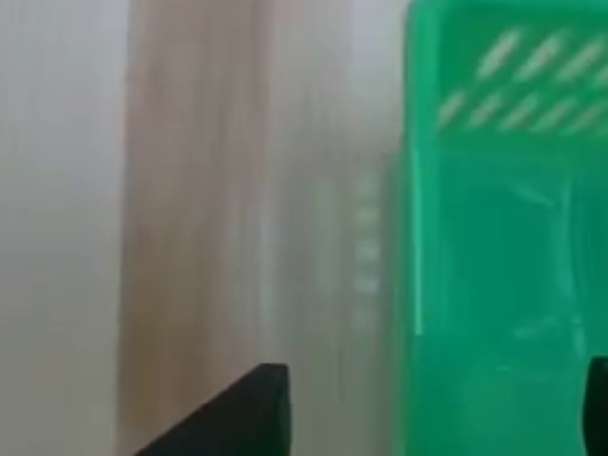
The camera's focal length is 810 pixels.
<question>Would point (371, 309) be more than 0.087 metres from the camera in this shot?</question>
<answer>yes</answer>
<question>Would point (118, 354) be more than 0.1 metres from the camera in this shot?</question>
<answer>yes</answer>
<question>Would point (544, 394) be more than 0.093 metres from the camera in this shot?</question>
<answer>yes</answer>
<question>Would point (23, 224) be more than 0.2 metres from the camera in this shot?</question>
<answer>no</answer>
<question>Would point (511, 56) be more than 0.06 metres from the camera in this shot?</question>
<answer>yes</answer>
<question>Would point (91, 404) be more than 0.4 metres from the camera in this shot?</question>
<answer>no</answer>
